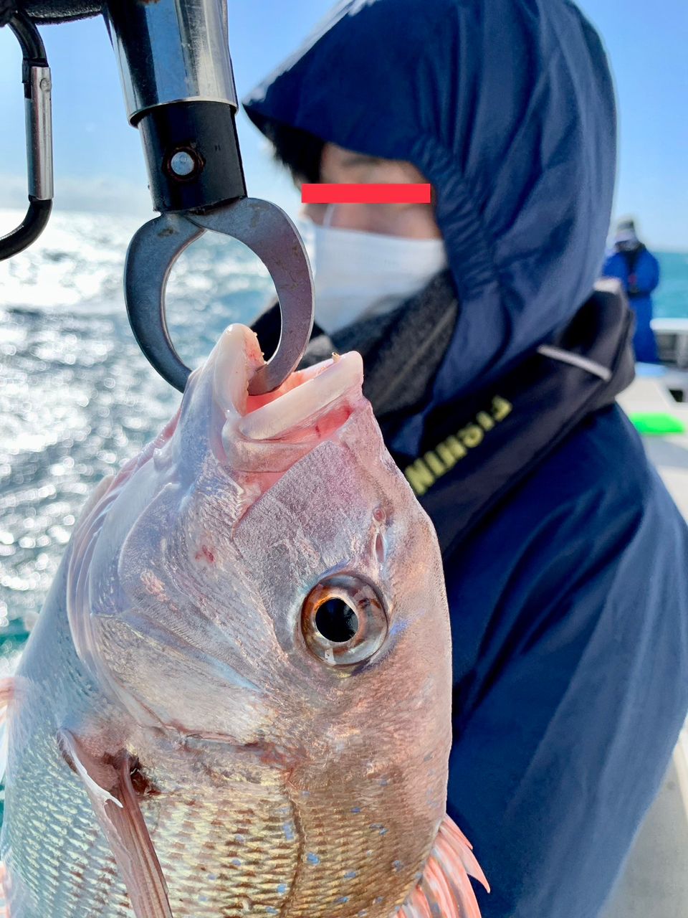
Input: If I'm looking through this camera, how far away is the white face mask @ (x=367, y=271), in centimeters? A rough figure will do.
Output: It's 84 centimeters away.
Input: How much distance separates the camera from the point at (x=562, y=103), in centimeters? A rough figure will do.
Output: Looks like 74 centimeters.
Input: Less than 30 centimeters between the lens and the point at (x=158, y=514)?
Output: no
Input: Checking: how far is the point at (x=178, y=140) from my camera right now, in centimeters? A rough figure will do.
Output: The camera is 42 centimeters from the point at (x=178, y=140).
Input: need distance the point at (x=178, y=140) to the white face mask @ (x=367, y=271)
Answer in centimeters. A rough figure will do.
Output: About 42 centimeters.
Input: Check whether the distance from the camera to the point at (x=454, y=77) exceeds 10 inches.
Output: yes
